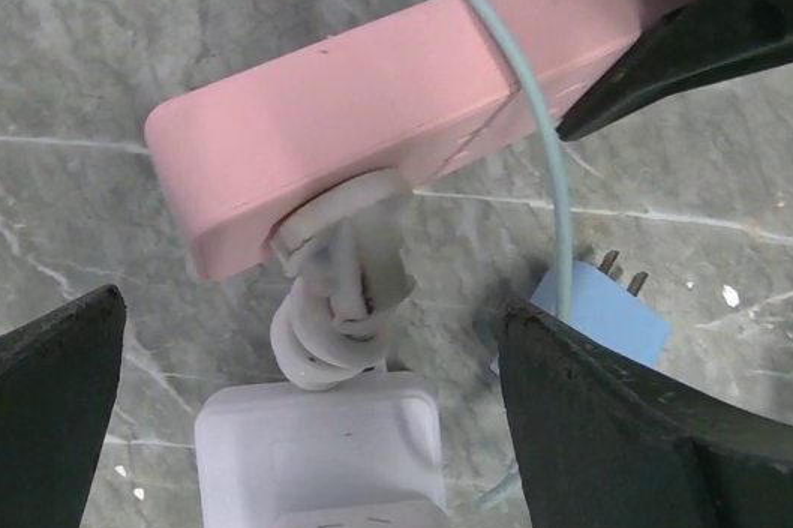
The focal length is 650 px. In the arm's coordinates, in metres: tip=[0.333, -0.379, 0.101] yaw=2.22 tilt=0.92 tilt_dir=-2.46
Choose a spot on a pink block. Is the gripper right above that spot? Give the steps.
Pink block: pixel (395, 96)
Going straight down, the gripper lands at: (312, 304)
Offset right in the picture ≈ 0.018 m
Offset up in the picture ≈ 0.042 m
Picture right, in the arm's axes = (cos(yaw), sin(yaw)) = (cos(2.22), sin(2.22)) = (-0.605, 0.797)
Picture up, in the arm's axes = (-sin(yaw), cos(yaw)) = (-0.797, -0.605)
Move = offset right · picture right + offset up · picture up = 0.018 · (-0.605, 0.797) + 0.042 · (-0.797, -0.605) = (-0.044, -0.011) m
New position = tip + move = (0.333, -0.379) + (-0.044, -0.011) = (0.289, -0.390) m
Distance to move = √((-0.044)² + (-0.011)²) = 0.045 m
Lined up (within 0.02 m)? 0.045 ≥ 0.02, so no
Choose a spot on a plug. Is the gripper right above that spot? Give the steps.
Plug: pixel (612, 315)
Going straight down, the gripper lands at: (312, 304)
Offset right in the picture ≈ 0.091 m
Offset up in the picture ≈ -0.008 m
Picture right, in the arm's axes = (cos(yaw), sin(yaw)) = (cos(2.22), sin(2.22)) = (-0.605, 0.797)
Picture up, in the arm's axes = (-sin(yaw), cos(yaw)) = (-0.797, -0.605)
Move = offset right · picture right + offset up · picture up = 0.091 · (-0.605, 0.797) + (-0.008) · (-0.797, -0.605) = (-0.049, 0.077) m
New position = tip + move = (0.333, -0.379) + (-0.049, 0.077) = (0.284, -0.302) m
Distance to move = √((-0.049)² + 0.077²) = 0.091 m
Lined up (within 0.02 m)? 0.091 ≥ 0.02, so no
